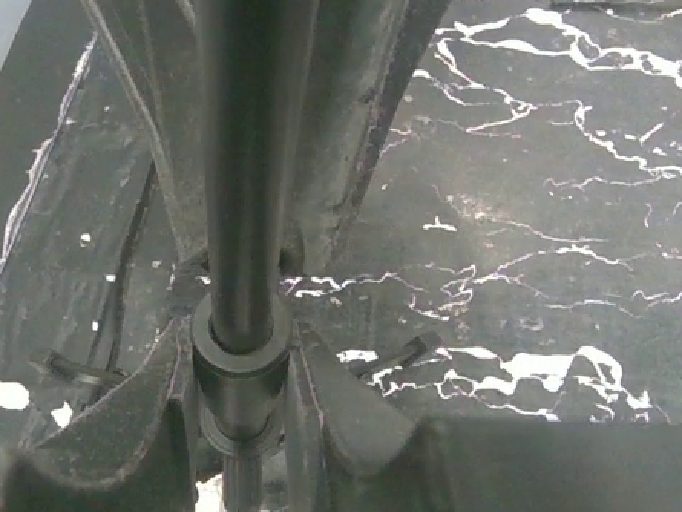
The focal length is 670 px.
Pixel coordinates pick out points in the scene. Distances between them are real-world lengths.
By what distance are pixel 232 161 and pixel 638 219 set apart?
323mm

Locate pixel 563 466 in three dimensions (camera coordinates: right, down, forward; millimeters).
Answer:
(11, 11, 35)

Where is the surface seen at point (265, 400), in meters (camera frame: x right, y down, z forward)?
(-0.015, 0.028, 0.127)

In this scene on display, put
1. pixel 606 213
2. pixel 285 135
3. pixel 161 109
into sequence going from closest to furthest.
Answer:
pixel 285 135 < pixel 161 109 < pixel 606 213

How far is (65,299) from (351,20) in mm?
255

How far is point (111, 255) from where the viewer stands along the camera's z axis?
1.130 ft

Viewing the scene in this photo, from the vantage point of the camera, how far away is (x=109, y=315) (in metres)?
0.33

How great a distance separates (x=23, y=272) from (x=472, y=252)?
234mm

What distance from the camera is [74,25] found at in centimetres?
41.7

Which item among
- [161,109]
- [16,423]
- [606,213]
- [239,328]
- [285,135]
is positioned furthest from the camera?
[606,213]

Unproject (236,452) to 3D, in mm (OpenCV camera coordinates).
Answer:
(-23, 44, 146)

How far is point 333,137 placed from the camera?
13.7 cm

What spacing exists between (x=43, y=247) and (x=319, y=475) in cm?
30.0

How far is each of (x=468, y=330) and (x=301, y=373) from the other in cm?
22.0

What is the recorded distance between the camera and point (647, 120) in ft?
1.24

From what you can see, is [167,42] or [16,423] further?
[16,423]

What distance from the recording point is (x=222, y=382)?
0.12 m

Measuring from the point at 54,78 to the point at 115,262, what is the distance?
14.0 cm

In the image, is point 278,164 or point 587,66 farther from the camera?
point 587,66

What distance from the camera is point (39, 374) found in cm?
31.3

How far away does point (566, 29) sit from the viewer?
1.343 ft

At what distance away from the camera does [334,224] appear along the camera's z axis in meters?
0.14

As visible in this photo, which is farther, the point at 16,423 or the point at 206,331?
the point at 16,423
